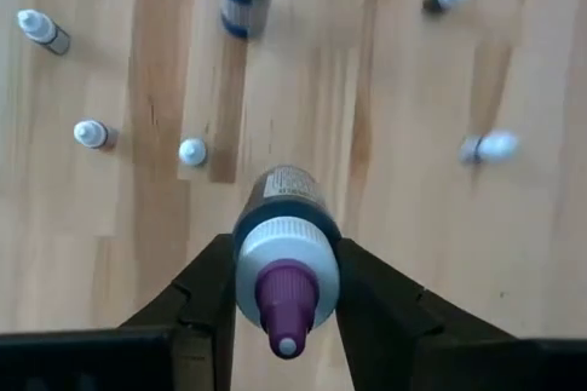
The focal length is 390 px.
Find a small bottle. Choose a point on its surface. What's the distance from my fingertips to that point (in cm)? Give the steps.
Where the fingertips would meet: pixel (297, 259), depth ≈ 11.0 cm
Small bottle: pixel (38, 26), depth ≈ 24.9 cm
Ahead = object depth - fingertip depth = 24.9 - 11.0 = 13.9 cm
Right of the fingertips ≈ -15.3 cm
Down from the fingertips ≈ -12.5 cm
Straight-line distance = √(ahead² + right² + down²) = √(13.9² + (-15.3)² + (-12.5)²) = 24.2 cm
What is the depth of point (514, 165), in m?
0.318
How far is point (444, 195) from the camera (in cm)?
31.5
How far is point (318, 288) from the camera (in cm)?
9.2
